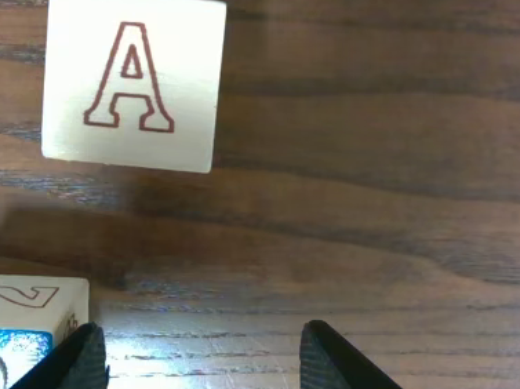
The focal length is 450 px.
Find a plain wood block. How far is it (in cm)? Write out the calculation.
Location: (135, 42)
Edges: (45, 70), (218, 87)
Apparent span = sqrt((218 - 45)^2 + (87 - 70)^2) = 174 px
Real span: about 2.9 cm
Depth = focal length * real span / apparent span = 450 * 2.9 / 174 = 7.5 cm
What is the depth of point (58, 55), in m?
0.075
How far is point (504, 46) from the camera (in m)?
0.106
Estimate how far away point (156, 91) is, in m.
0.077
